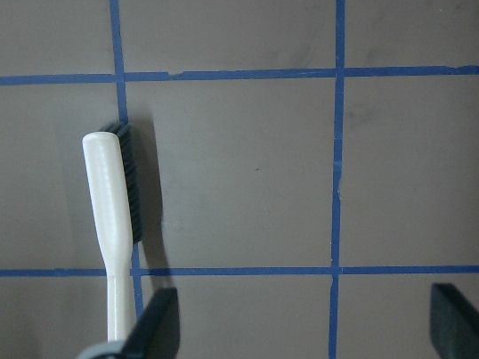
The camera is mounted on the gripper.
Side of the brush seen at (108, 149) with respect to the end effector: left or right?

left

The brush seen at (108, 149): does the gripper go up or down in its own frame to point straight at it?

up

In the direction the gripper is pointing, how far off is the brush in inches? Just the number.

10.4

